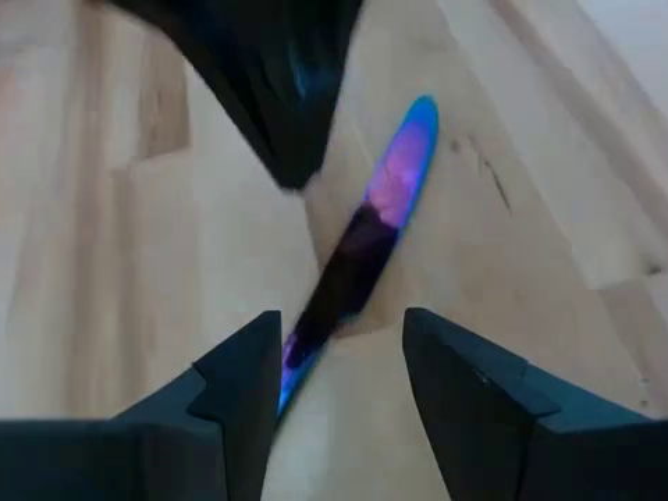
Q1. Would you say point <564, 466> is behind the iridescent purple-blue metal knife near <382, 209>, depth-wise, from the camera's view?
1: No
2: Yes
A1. 1: No

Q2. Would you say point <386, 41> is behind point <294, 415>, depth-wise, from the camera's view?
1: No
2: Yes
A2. 2: Yes

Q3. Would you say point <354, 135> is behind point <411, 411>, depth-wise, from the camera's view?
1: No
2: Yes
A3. 2: Yes

